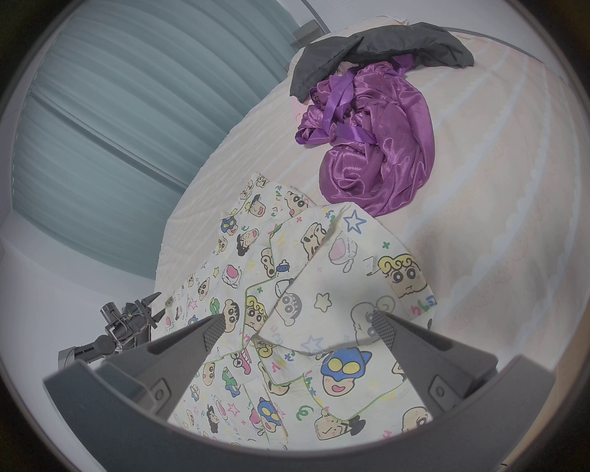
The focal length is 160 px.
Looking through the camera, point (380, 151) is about 164 millimeters away.
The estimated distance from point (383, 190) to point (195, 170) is 1567 millimeters.
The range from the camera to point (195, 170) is 1229 millimeters.
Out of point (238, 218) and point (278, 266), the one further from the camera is point (238, 218).
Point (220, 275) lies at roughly 295 millimeters from the camera.
